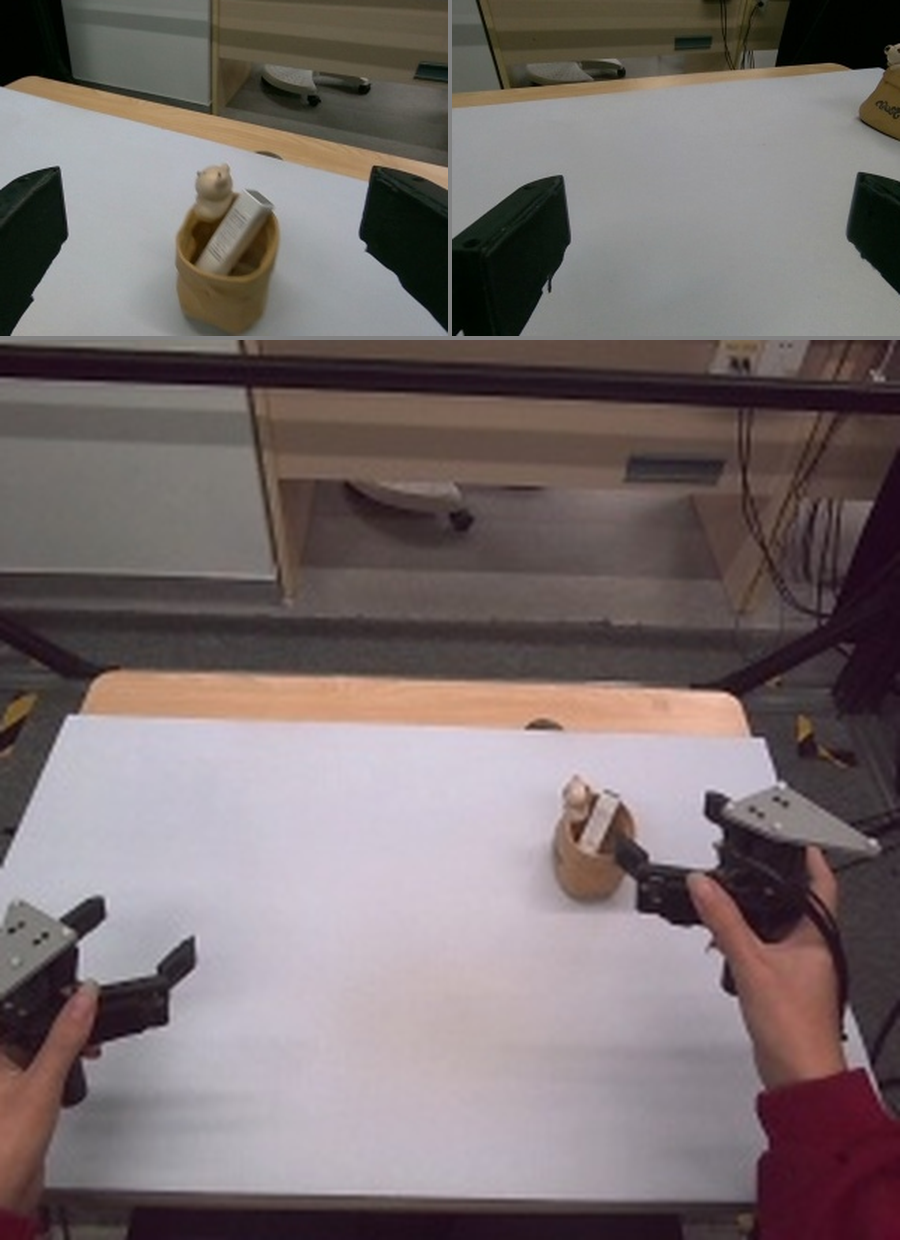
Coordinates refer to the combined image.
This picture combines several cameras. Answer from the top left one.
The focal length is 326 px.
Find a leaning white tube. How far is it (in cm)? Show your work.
Location: (235, 232)
Edges: (220, 224), (248, 244)
Span in the image = sqrt((248 - 220)^2 + (244 - 224)^2) = 34 px
Actual span: about 2.3 cm
Depth = focal length * actual span / span in the image = 326 * 2.3 / 34 = 22.1 cm
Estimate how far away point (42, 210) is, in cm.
8.0
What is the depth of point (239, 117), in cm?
166.4
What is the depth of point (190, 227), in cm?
22.9
